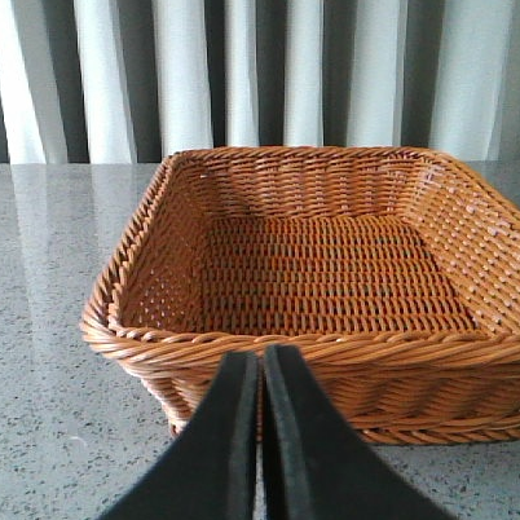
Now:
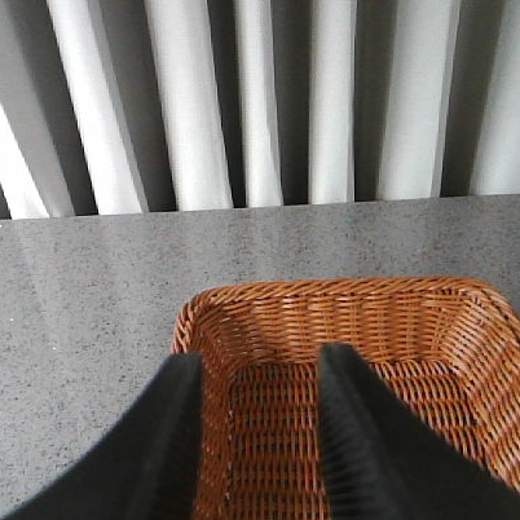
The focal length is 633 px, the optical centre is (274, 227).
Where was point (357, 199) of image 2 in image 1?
hidden
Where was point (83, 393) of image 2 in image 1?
[69, 240]
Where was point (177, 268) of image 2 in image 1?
hidden
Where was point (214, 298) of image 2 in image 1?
[194, 153]
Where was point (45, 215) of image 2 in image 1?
[42, 160]
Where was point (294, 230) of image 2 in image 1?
hidden
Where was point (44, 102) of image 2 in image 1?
[55, 53]
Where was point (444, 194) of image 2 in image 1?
hidden
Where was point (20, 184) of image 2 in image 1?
[23, 126]
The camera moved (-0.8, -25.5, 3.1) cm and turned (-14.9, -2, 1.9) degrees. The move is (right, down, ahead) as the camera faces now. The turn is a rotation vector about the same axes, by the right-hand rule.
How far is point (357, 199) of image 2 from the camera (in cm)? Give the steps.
In image 1: hidden, so can't triangulate
Depth ~ 72.5 cm
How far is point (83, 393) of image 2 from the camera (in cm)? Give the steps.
In image 1: (69, 240)
Lens distortion: small
Without the rotation = (69, 240) rotated by (14.9, 2, -1.9) degrees = (86, 80)
Shift in y = 80 - 393 = -313 px
Pixels from centre = 80 - 227 = -147 px
Depth = (focal length * move down - pixels from centre * move ahead) / shift = (633 * (-25.5) - (-147) * 3.1) / (-313) = (-16141.5 - (-455.7)) / (-313) = -15685.8 / (-313) = 50.1 cm
